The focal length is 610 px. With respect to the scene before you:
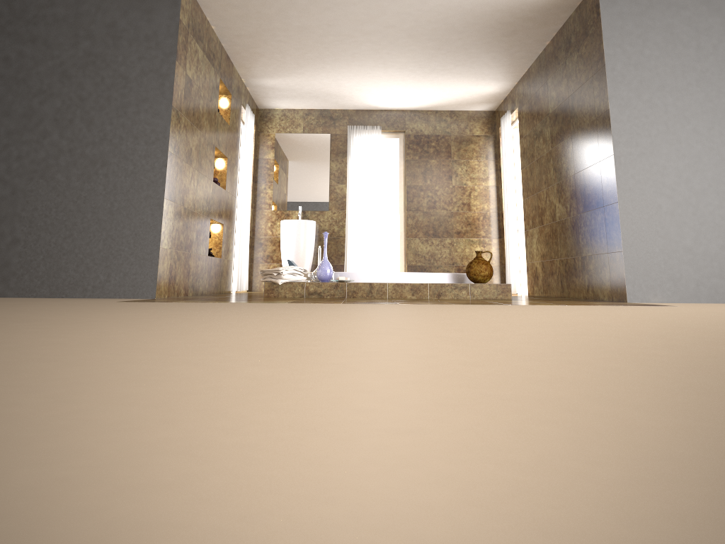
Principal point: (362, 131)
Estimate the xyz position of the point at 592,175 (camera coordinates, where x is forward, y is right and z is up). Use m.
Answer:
(5.00, 1.88, -0.36)

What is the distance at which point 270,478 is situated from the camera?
0.38m

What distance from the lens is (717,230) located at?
176 inches

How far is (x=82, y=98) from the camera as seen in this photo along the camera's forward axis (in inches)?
184

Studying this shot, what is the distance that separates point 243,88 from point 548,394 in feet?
23.1

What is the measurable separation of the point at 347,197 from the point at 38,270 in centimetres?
446

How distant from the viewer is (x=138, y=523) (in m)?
0.31

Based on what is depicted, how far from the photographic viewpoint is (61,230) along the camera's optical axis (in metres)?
4.43

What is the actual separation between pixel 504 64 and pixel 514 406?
6444 millimetres

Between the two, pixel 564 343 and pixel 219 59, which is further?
pixel 219 59

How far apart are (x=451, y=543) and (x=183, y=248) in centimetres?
501

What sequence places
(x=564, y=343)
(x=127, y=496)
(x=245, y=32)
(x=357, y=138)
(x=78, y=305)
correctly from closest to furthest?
(x=127, y=496) < (x=564, y=343) < (x=78, y=305) < (x=245, y=32) < (x=357, y=138)

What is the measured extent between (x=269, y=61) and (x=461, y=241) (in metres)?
3.56

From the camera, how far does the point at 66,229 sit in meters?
4.44

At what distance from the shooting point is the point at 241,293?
6565 millimetres

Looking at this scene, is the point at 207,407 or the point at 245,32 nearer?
the point at 207,407

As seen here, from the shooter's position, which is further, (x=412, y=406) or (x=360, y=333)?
(x=360, y=333)

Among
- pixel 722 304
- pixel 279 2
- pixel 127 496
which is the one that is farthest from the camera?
pixel 279 2

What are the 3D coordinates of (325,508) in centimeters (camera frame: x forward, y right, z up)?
(33, -2, -21)

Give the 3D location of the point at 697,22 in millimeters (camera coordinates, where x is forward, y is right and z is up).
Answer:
(4857, 2661, 864)

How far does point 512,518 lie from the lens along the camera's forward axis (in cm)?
32

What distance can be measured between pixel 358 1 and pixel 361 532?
5.19 m

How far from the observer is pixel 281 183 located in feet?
27.5
